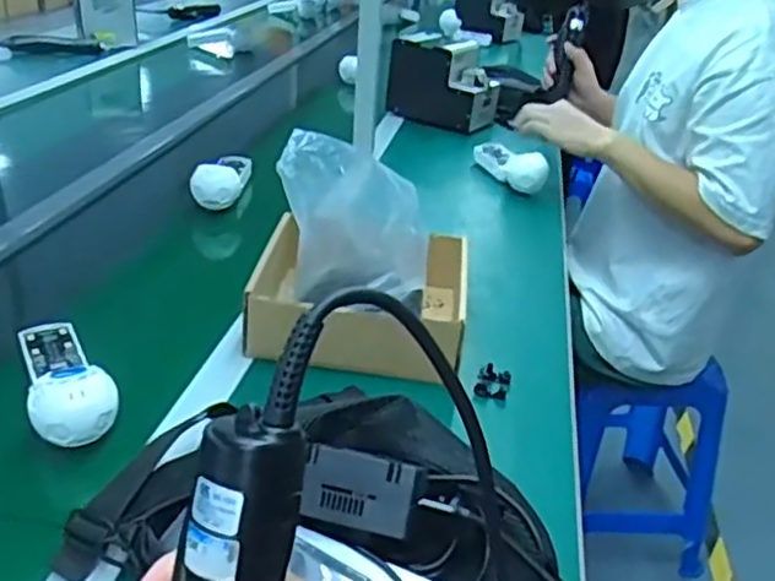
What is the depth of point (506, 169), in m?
1.193
